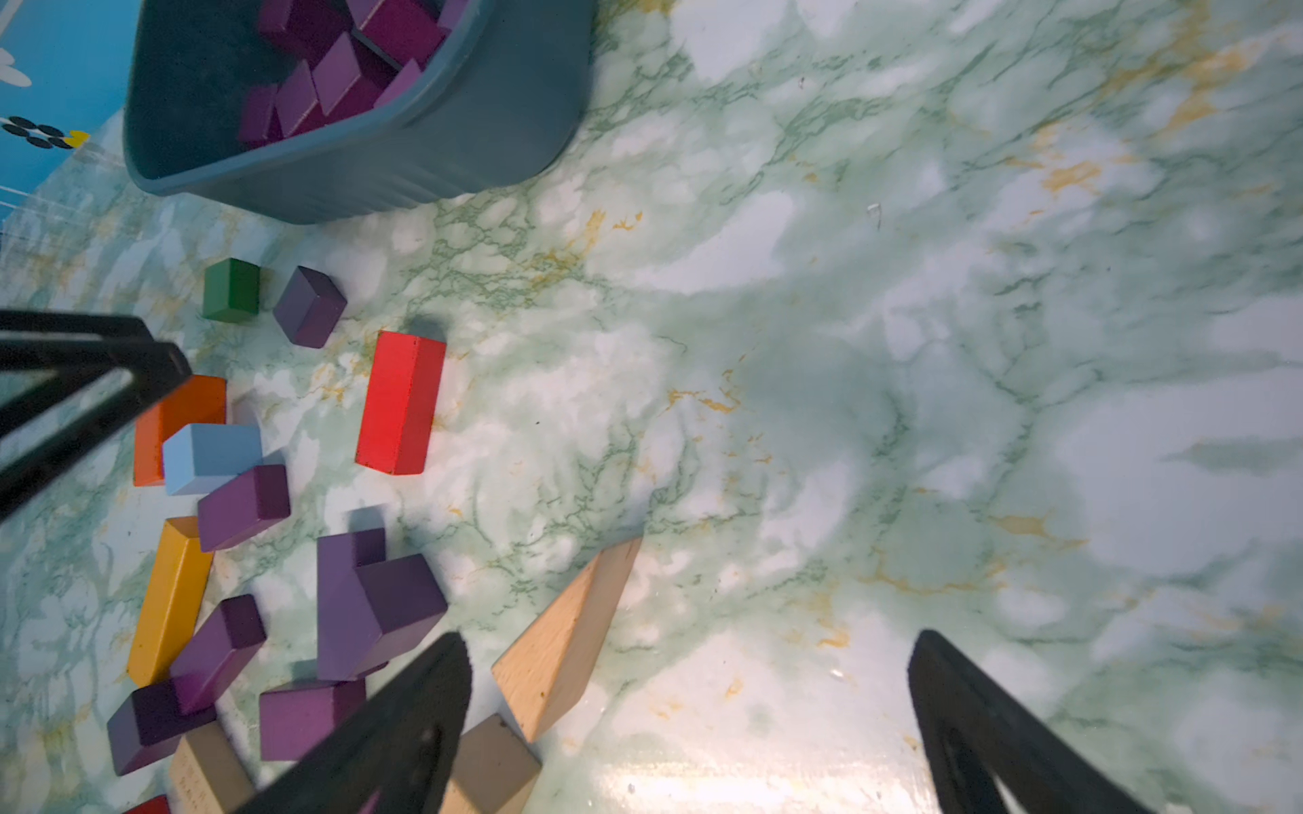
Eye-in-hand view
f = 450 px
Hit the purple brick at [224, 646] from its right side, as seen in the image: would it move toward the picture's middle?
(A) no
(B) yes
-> A
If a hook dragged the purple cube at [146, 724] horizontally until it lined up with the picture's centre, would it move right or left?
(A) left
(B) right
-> B
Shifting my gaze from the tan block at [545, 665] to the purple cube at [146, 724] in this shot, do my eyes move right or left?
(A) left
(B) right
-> A
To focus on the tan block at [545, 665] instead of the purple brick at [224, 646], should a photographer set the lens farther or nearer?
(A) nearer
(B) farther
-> A
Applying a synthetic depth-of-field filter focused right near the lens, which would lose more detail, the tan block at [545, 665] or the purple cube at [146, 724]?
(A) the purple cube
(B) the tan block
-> A
